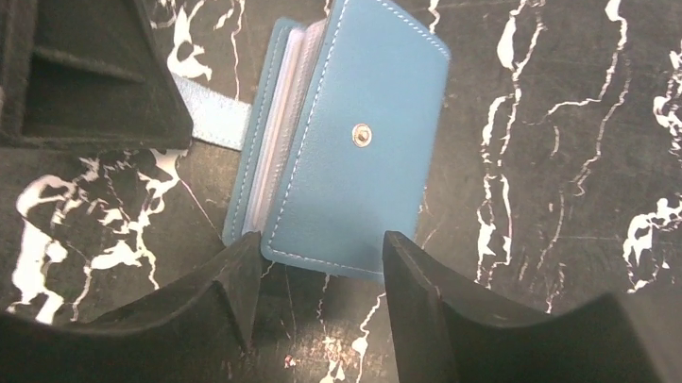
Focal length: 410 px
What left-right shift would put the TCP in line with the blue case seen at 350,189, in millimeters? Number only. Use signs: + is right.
+11
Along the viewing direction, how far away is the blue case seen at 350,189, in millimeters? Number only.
150
